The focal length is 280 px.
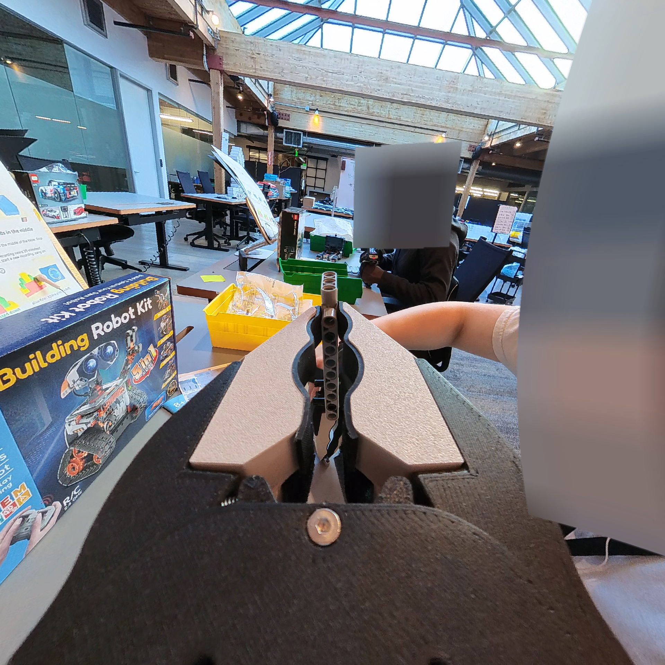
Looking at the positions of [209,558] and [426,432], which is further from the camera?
[426,432]

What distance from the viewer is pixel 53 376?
0.280 m

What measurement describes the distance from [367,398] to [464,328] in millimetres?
465

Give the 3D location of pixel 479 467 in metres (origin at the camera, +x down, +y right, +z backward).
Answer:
(0.031, 0.033, -0.063)

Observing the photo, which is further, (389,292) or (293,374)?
(389,292)

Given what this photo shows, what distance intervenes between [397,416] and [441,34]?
23.553 feet

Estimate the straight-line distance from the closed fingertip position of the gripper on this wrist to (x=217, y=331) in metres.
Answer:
0.581

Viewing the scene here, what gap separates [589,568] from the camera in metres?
0.299

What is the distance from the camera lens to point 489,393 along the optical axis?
1.954 m

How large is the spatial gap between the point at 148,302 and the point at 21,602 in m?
0.329

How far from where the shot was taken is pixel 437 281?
1178 millimetres

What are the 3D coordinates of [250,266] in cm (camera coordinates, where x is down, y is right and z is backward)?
(-31.0, -38.3, -131.0)

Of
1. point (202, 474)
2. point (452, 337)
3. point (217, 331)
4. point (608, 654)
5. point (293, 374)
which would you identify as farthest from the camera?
point (217, 331)

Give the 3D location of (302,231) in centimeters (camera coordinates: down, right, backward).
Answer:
(-49.1, -14.7, -135.6)

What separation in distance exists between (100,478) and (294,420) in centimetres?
45.6

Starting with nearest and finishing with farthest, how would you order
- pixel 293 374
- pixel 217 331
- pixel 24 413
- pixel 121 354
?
pixel 293 374, pixel 24 413, pixel 121 354, pixel 217 331

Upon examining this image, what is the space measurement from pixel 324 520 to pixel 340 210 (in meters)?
4.198

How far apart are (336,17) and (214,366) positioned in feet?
22.548

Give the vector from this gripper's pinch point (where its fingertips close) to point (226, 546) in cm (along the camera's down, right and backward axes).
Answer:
(5.1, -1.8, 10.5)

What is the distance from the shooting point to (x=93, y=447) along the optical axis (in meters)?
0.351

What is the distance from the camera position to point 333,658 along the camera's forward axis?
0.122 feet

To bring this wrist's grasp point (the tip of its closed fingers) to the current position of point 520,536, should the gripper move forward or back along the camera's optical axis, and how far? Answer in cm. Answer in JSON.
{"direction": "back", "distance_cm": 10.1}

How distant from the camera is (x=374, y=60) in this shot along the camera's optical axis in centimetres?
496.9

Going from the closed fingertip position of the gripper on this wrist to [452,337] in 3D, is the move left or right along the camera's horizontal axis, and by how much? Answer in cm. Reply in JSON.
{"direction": "right", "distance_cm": 21.5}

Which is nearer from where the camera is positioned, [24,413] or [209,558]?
[209,558]

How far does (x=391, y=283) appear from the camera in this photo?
1.225 metres

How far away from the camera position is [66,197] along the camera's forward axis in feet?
5.593
